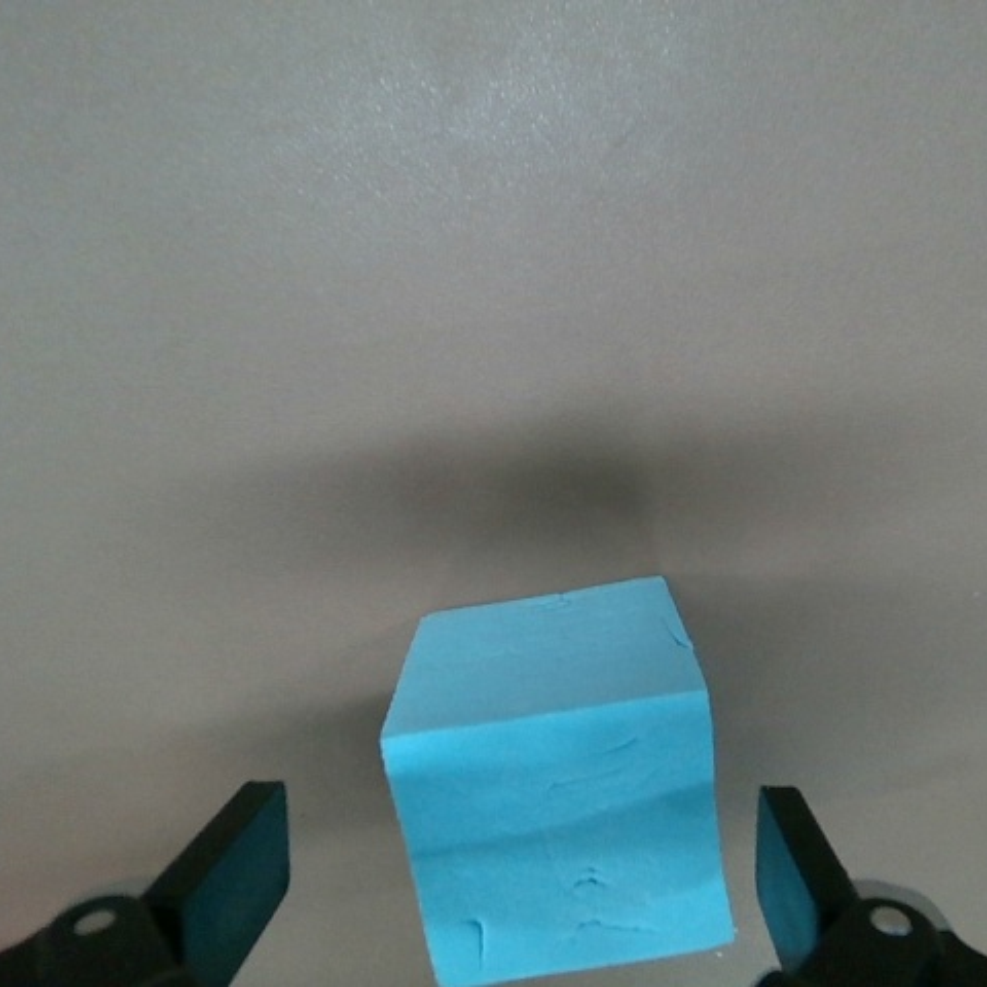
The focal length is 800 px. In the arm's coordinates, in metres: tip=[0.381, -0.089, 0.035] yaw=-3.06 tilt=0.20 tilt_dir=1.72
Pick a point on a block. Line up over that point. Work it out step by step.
Block: pixel (550, 759)
Going straight down, the gripper lands at: (525, 803)
Gap right in the picture ≈ 0.006 m
Gap up in the picture ≈ 0.018 m
Picture right, in the arm's axes = (cos(yaw), sin(yaw)) = (cos(-3.06), sin(-3.06)) = (-0.997, -0.082)
Picture up, in the arm's axes = (-sin(yaw), cos(yaw)) = (0.082, -0.997)
Move = gap right × picture right + gap up × picture up = 0.006 × (-0.997, -0.082) + 0.018 × (0.082, -0.997) = (-0.005, -0.018) m
Target = tip + move = (0.381, -0.089) + (-0.005, -0.018) = (0.376, -0.107) m
Length of the move = √((-0.005)² + (-0.018)²) = 0.019 m
Lined up before moving (within 0.02 m)? 0.019 < 0.02, so yes
